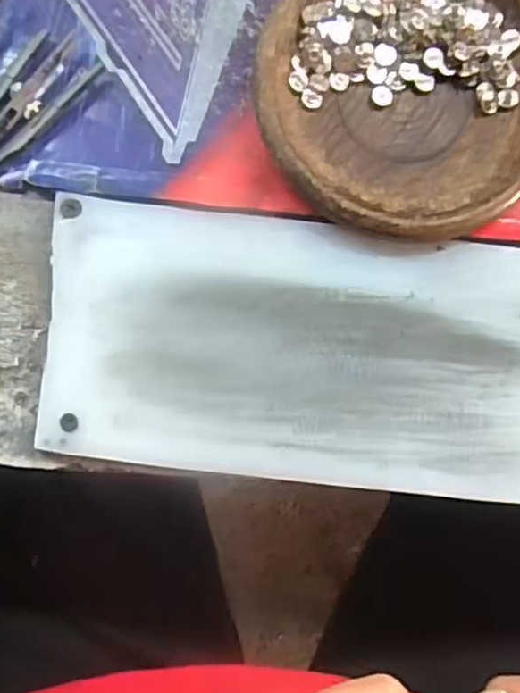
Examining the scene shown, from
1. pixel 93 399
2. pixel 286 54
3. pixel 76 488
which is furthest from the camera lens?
pixel 76 488

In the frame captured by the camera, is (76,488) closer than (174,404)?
No

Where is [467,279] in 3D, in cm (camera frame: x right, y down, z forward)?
(7.6, -2.4, 24.9)

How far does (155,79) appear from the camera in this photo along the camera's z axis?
261 millimetres

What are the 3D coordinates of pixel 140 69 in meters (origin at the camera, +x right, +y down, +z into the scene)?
(-0.046, -0.106, 0.261)

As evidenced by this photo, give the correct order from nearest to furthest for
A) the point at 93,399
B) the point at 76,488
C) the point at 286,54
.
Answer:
the point at 93,399
the point at 286,54
the point at 76,488

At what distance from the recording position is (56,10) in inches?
10.40

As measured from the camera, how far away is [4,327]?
24.1 centimetres

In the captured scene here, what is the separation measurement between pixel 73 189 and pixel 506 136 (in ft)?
0.533

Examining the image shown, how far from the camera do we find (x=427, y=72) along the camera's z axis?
0.859 ft

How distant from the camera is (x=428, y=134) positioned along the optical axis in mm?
260

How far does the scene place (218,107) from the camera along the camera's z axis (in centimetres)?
26.1

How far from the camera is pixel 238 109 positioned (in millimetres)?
262

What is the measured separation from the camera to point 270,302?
24.4 centimetres

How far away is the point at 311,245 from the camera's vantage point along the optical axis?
0.814ft

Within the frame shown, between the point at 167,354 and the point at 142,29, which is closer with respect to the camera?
the point at 167,354

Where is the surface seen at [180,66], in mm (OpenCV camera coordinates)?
(-31, -108, 263)

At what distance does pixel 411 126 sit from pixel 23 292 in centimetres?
15.8

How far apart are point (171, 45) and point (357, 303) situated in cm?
12.4

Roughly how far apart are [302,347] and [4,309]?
108mm

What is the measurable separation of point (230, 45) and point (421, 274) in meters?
0.116

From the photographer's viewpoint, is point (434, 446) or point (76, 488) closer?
point (434, 446)
